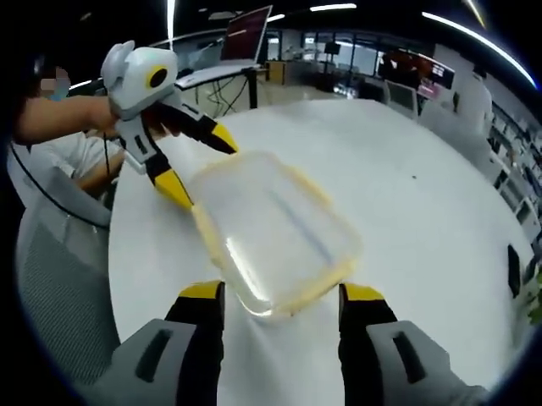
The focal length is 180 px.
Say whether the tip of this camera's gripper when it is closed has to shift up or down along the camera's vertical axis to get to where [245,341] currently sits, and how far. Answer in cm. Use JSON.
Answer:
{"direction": "down", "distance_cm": 7.6}

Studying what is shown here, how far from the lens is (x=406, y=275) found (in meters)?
0.173

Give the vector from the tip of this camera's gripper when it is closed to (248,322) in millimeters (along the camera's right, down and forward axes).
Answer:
(-40, 60, 21)

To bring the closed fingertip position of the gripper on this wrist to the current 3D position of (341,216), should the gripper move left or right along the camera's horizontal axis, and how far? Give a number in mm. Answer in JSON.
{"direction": "right", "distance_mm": 77}

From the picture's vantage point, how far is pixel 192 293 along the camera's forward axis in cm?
8.3

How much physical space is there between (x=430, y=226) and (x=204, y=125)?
373mm

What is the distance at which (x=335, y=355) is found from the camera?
0.401ft

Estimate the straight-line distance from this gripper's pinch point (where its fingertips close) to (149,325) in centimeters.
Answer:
10.3

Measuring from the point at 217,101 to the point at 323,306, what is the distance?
3.248 ft

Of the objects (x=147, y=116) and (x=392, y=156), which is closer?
(x=147, y=116)

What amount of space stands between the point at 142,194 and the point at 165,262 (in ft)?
0.553

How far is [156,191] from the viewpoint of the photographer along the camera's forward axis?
27.2cm

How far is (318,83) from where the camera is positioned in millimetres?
3860

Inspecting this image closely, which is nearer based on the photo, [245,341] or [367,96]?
[245,341]

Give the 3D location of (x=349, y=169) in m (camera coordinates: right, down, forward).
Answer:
(0.133, -0.068, 0.310)

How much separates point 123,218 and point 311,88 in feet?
15.722

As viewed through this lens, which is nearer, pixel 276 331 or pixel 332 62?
pixel 276 331

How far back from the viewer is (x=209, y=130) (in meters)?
0.192

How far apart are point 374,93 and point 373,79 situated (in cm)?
35.0

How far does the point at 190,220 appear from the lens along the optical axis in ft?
0.760

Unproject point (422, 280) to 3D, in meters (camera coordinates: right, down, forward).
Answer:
(0.191, 0.098, 0.165)

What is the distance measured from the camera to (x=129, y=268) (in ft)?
0.571

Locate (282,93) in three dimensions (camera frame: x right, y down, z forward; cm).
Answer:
(9.8, -236.6, 323.4)

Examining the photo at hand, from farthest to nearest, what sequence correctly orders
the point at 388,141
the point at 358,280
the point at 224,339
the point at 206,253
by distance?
1. the point at 388,141
2. the point at 206,253
3. the point at 358,280
4. the point at 224,339

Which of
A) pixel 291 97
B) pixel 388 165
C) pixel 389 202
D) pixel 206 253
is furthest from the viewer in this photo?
pixel 291 97

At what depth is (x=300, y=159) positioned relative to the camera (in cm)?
32.6

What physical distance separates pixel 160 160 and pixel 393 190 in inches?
13.77
